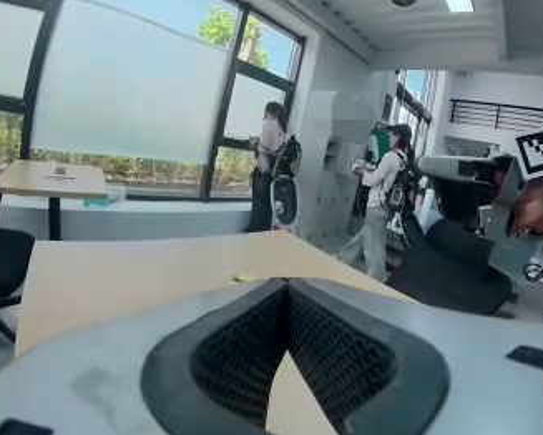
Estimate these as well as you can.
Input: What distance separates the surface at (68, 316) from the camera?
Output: 0.405 m.
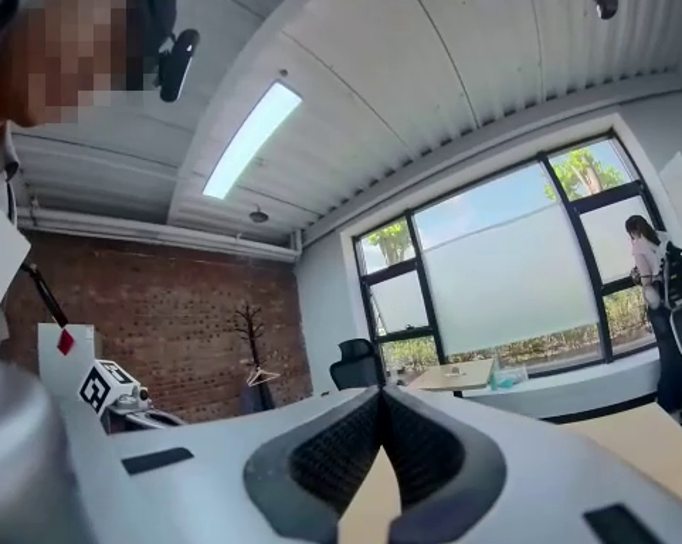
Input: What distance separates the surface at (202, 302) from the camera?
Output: 2.613 m.
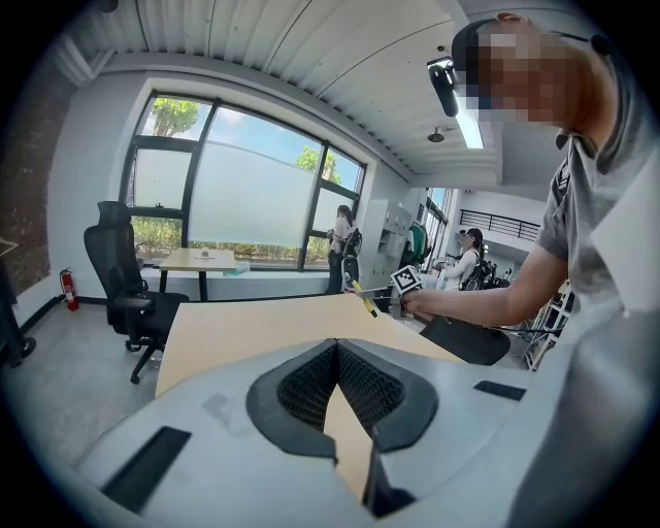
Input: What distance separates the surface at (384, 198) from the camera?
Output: 2.999 m.
